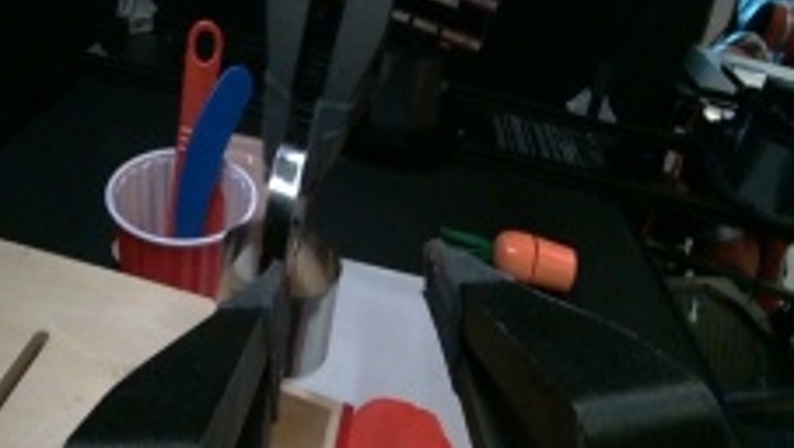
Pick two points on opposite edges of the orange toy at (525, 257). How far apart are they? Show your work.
Real size ≈ 7.9 cm
Edge pixels: (495, 249), (576, 272)
Size in the image = √((576 − 495)² + (272 − 249)²) = 84 px
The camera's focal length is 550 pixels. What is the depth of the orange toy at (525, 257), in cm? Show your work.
Distance = focal length × real size / size in the image = 550 × 7.9 / 84 = 51.7 cm
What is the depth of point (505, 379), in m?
0.098
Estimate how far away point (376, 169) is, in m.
0.656
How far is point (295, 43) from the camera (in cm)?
22.6
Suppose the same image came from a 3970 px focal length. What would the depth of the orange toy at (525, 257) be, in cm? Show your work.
Distance = focal length × real size / size in the image = 3970 × 7.9 / 84 = 373.4 cm
